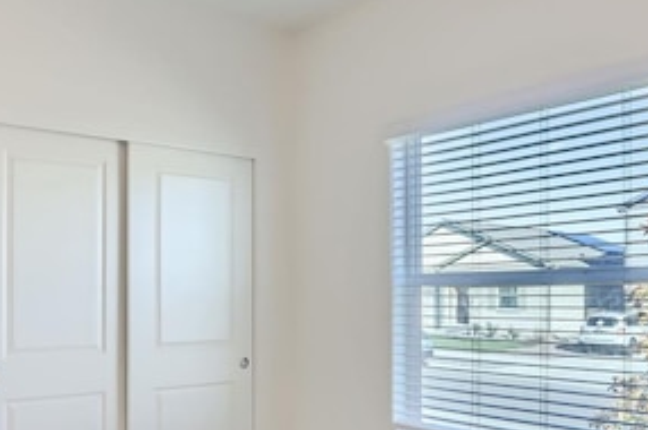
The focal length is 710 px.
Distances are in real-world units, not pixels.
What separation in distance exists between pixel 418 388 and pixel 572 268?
34.5 inches

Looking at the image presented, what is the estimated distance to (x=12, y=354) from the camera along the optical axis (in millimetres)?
2819

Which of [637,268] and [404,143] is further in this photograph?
[404,143]

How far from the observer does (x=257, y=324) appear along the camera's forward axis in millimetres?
3698

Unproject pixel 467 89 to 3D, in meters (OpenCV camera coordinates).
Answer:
(0.57, -0.51, 3.18)

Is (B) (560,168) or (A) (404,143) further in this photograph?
(A) (404,143)

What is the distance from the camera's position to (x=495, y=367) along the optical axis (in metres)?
3.02

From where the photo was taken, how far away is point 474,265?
10.3 ft

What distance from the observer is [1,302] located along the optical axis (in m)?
2.80

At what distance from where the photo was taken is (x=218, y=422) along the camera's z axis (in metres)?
3.50

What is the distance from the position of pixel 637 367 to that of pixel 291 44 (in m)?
2.37

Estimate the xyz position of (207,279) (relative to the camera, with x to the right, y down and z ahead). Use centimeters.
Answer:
(-59, 33, 353)

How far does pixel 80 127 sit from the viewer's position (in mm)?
3084

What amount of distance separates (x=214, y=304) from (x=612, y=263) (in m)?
1.78

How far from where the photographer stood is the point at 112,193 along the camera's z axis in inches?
127

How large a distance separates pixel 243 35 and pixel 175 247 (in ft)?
3.88

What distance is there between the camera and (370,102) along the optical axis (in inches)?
141

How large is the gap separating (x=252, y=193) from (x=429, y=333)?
118 centimetres

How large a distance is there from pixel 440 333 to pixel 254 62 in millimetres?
1699

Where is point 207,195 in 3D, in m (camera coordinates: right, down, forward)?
(-0.60, -0.09, 3.58)

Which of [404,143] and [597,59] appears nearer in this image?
[597,59]
